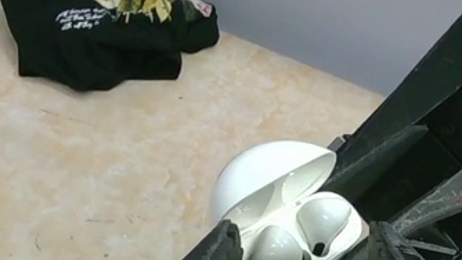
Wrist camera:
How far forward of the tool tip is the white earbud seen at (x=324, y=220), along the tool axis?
0.008 m
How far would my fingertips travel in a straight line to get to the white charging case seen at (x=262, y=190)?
0.017 m
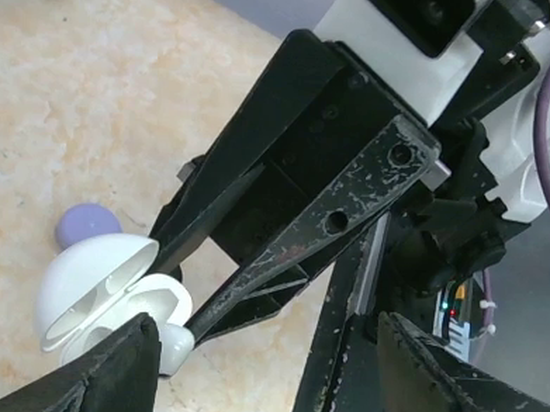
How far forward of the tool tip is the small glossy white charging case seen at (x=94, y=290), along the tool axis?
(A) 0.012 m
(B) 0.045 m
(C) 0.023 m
A
